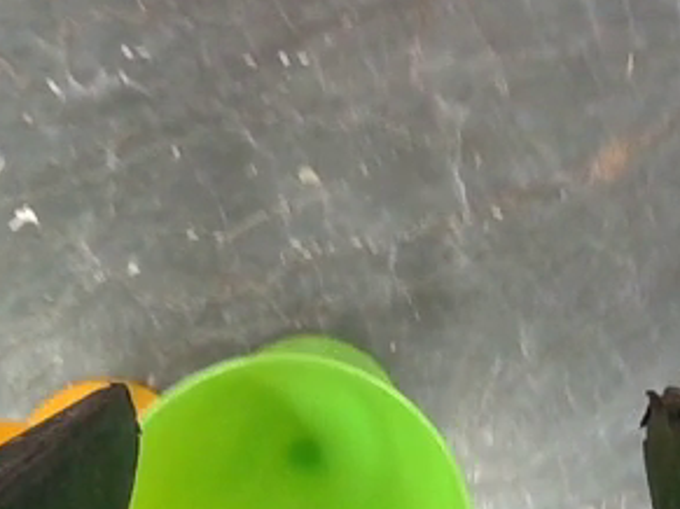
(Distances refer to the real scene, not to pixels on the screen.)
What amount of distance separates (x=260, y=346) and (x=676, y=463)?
0.245m

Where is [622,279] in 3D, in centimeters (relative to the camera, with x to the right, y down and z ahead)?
(11.3, 1.0, 35.9)

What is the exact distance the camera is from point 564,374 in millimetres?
358

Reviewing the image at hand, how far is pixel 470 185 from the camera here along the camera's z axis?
1.185 ft

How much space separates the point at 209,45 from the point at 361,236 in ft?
0.312

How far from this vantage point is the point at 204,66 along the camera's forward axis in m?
0.365

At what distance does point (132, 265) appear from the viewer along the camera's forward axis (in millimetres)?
362

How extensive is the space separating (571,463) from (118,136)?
8.68 inches

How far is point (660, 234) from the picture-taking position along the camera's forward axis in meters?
0.359

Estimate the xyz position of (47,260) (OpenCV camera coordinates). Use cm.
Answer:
(-11.3, 0.3, 36.3)

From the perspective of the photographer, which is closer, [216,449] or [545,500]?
[216,449]

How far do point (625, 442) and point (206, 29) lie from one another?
0.233 metres

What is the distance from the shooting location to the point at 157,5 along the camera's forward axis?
1.201 feet

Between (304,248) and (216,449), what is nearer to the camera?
(216,449)

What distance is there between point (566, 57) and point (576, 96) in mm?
16

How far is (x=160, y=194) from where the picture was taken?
36.3 cm

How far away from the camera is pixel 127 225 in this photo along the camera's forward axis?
363 mm

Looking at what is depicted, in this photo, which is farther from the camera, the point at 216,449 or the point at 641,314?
the point at 641,314

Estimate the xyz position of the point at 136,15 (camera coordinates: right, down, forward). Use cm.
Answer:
(-7.8, -9.2, 36.6)

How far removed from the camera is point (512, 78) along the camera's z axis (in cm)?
36.3

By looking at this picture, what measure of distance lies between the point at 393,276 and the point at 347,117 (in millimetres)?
65
